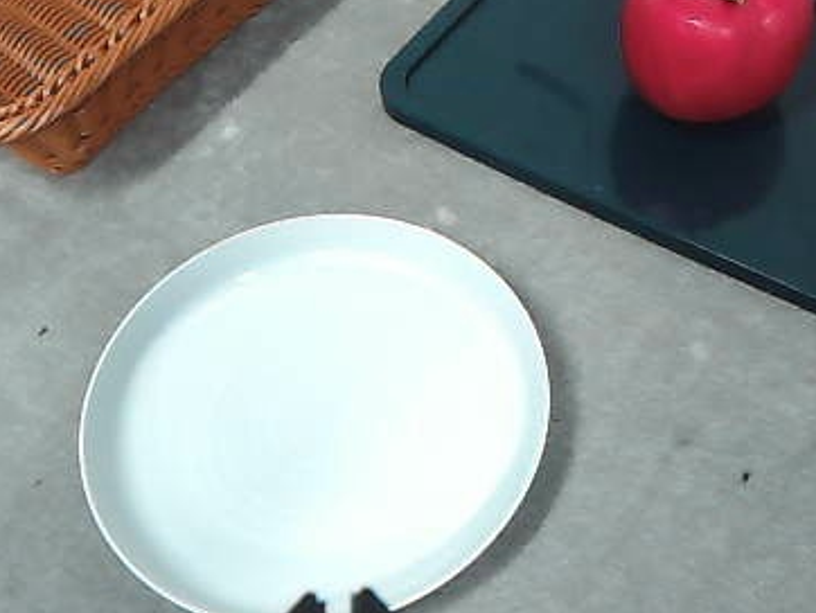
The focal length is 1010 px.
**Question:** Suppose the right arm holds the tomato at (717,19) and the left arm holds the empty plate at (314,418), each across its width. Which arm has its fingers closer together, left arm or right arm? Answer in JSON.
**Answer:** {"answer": "right arm"}

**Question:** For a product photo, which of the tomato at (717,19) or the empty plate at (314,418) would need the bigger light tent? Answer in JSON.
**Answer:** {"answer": "the empty plate"}

